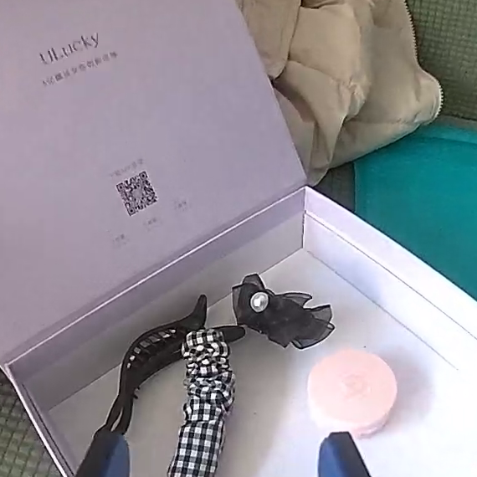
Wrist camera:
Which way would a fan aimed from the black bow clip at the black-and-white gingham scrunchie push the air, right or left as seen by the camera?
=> left
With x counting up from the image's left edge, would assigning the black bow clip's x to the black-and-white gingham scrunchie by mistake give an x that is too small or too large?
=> too large
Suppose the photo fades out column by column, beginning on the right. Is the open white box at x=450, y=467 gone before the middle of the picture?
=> yes
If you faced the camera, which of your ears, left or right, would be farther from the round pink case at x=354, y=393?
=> right
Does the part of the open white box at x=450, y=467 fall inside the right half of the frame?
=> yes
